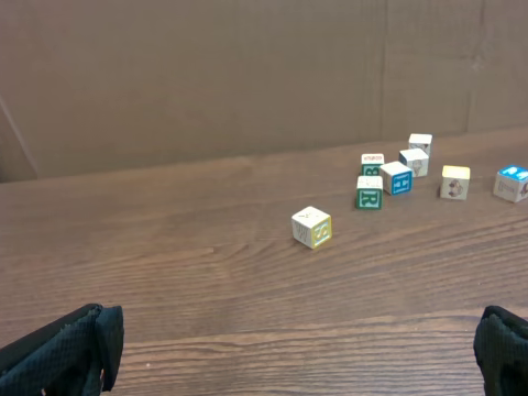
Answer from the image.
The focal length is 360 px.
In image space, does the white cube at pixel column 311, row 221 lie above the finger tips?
yes
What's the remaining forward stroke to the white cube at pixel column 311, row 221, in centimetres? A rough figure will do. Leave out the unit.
26
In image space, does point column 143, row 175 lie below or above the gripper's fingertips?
above
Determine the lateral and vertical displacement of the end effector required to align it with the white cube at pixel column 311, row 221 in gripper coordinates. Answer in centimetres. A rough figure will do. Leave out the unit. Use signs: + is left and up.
(-3, -12)
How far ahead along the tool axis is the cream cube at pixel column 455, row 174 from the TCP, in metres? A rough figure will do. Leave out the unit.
0.33
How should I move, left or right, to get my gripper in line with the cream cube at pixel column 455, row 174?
right
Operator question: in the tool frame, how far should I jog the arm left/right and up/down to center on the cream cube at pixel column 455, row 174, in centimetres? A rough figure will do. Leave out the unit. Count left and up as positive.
(-21, -9)
